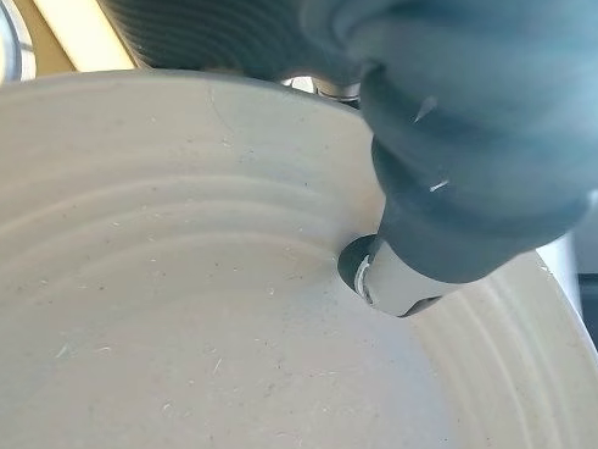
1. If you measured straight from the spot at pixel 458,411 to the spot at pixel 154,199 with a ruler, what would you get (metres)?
about 0.162 meters
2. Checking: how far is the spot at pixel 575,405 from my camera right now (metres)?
about 0.159 meters
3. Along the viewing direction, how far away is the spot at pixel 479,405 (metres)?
about 0.169 meters
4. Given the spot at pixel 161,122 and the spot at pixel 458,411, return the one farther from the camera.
the spot at pixel 458,411
